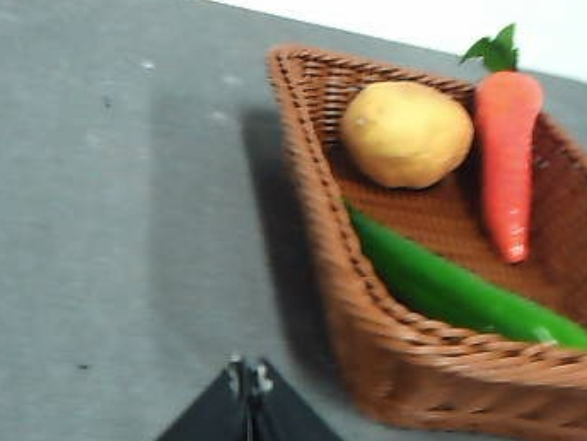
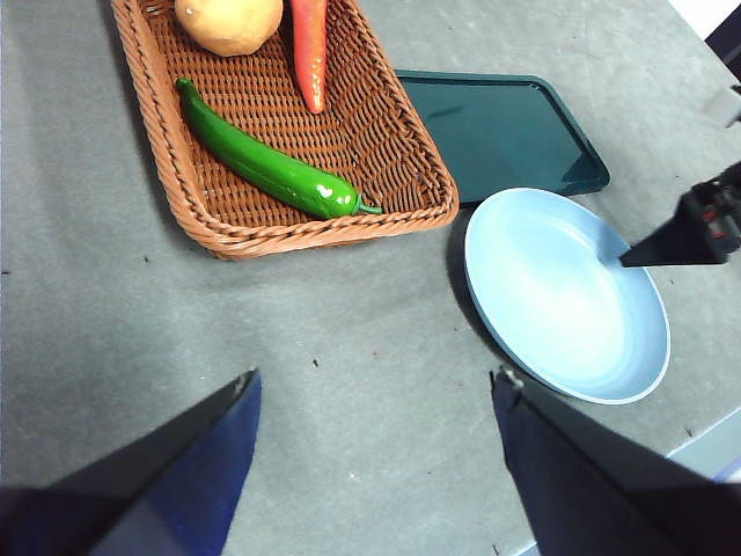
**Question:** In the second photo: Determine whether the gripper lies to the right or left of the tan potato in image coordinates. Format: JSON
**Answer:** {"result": "right"}

